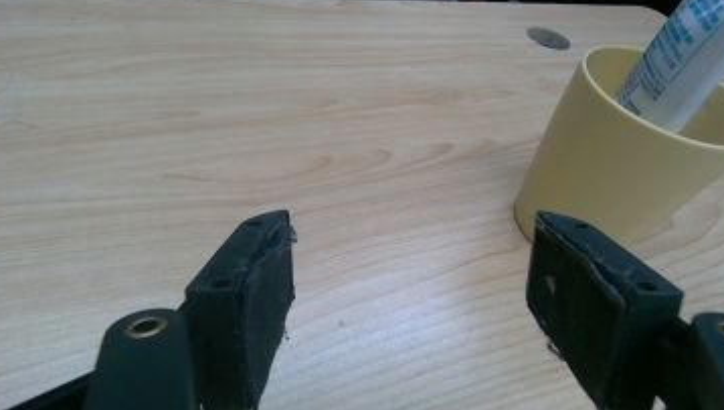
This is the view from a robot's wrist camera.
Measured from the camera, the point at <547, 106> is 380 mm away.
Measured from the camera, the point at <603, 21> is 544 mm away.
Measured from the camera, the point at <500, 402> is 195 mm away.
